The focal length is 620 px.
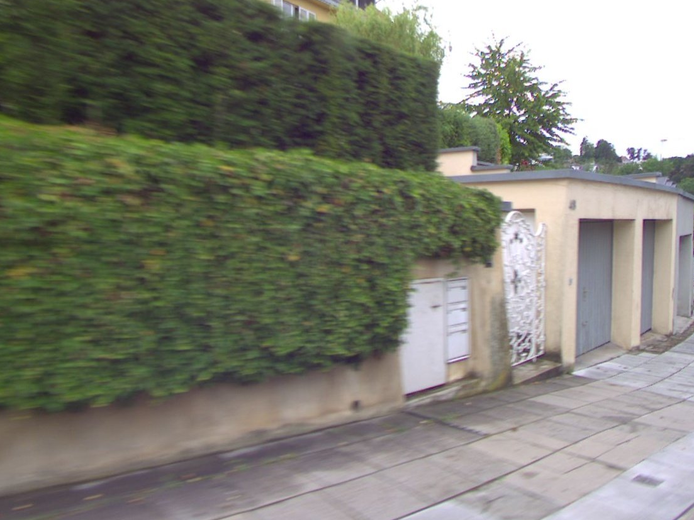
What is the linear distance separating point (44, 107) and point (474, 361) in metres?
4.74

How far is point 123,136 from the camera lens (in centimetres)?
369

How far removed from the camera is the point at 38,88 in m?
3.91

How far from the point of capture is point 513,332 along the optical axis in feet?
28.5

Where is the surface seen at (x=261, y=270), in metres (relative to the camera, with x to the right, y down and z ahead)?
(-0.60, 0.07, 4.32)

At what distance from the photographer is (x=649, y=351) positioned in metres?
10.5

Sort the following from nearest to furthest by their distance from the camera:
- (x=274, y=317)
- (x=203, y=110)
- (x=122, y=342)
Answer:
(x=122, y=342)
(x=274, y=317)
(x=203, y=110)

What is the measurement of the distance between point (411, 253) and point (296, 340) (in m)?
1.47

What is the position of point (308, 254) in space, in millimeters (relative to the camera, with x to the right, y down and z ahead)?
(-291, -39, 4664)

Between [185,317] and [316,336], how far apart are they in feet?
3.53

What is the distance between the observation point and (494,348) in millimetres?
6854

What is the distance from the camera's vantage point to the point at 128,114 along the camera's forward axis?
443cm

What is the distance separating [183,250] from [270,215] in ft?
2.48

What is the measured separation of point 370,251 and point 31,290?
2622 mm

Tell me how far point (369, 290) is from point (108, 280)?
221cm

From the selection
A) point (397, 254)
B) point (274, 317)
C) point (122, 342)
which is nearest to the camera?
point (122, 342)

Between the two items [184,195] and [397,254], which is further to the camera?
[397,254]

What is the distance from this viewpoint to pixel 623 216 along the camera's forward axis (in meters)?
10.6

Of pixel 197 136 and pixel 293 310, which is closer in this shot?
pixel 293 310

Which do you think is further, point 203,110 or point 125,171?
point 203,110

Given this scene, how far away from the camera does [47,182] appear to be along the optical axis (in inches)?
131

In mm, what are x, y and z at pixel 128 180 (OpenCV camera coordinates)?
(-1299, -458, 3652)

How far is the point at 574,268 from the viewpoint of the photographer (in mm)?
8388
